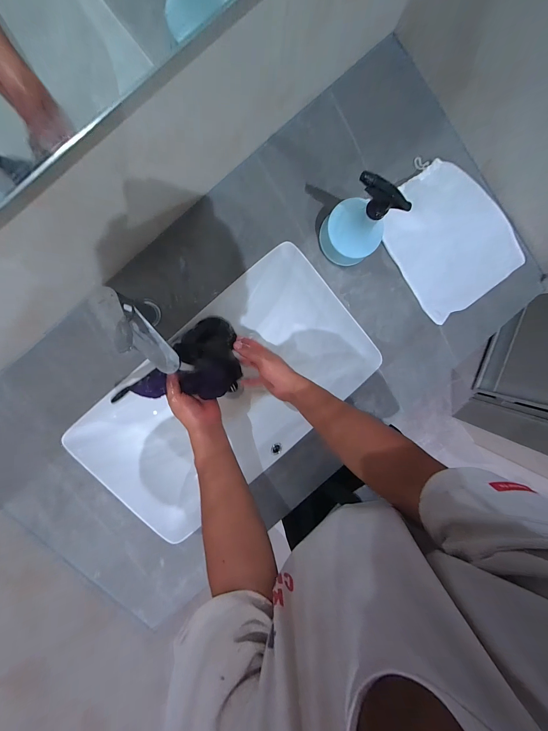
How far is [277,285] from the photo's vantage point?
24.06 inches

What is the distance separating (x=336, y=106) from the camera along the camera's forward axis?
50.7 centimetres

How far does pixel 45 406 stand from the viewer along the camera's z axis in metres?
0.532

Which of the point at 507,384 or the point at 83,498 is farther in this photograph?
the point at 507,384

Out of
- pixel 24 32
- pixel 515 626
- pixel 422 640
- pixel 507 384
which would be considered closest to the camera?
pixel 515 626

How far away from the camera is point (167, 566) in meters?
0.596

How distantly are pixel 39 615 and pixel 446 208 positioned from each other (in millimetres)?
1050

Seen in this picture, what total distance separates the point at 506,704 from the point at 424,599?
0.247 ft

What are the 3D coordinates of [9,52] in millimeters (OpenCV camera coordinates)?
(-374, -442, 389)

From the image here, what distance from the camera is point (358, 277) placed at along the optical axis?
21.65 inches

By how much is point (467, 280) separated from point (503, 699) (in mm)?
614

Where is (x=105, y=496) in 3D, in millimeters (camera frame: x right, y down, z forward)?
(-345, 269, 565)

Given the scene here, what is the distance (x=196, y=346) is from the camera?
1.761 feet

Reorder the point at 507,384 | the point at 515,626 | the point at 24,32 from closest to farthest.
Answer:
the point at 515,626, the point at 24,32, the point at 507,384

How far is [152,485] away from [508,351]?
1447 millimetres

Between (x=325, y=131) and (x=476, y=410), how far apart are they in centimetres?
141.3

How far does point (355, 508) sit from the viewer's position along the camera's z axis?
442 mm

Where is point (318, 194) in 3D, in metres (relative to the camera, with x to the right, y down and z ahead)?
(0.086, -0.332, 0.535)

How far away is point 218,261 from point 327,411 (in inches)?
13.72

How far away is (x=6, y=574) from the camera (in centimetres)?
47.4

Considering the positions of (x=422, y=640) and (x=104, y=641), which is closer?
(x=422, y=640)

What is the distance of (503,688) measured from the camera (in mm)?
166
